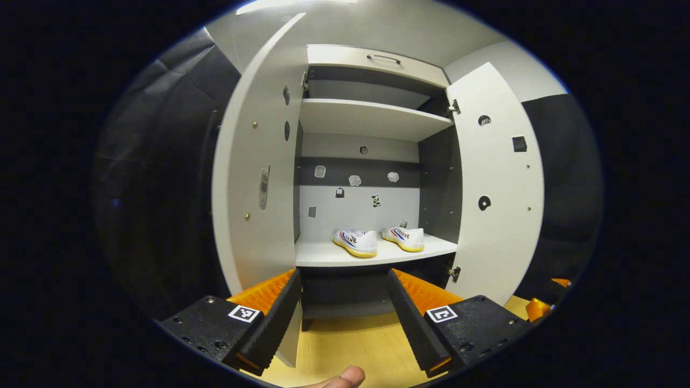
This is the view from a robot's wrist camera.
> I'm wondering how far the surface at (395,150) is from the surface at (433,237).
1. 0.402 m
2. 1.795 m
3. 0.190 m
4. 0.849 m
1. 0.402 m
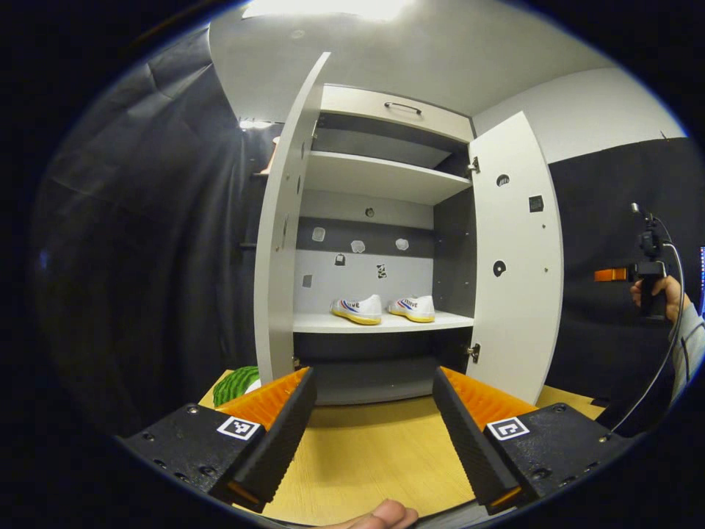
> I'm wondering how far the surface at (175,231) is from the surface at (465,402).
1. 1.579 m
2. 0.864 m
2. 0.864 m
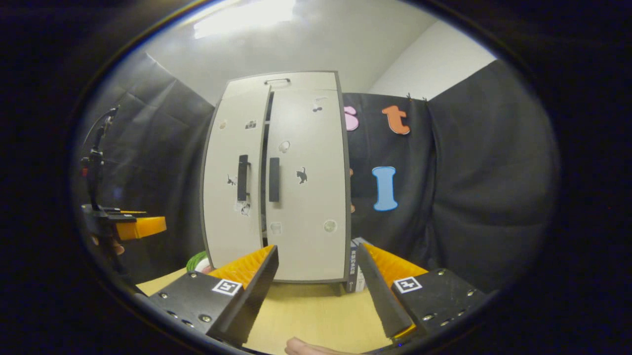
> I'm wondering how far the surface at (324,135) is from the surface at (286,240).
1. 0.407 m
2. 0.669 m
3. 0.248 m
1. 0.407 m
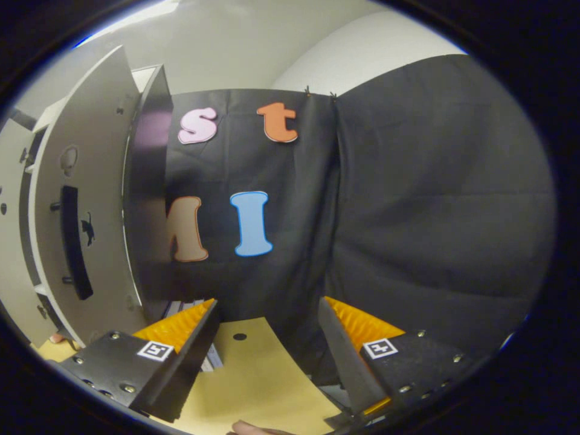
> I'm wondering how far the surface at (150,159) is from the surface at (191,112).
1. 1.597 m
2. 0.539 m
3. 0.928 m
2. 0.539 m
